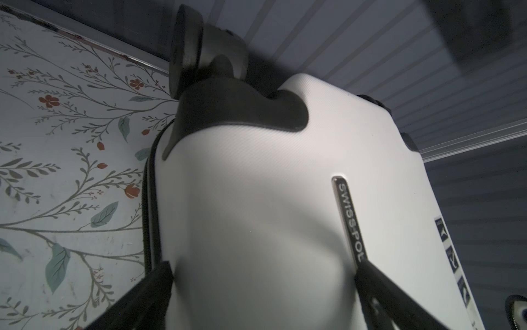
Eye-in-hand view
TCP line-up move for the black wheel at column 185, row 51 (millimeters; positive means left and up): (42, 94)
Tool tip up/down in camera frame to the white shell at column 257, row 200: up
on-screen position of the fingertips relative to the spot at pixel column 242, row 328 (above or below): above
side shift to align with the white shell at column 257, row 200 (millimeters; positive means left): 2
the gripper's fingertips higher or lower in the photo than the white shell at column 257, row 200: lower
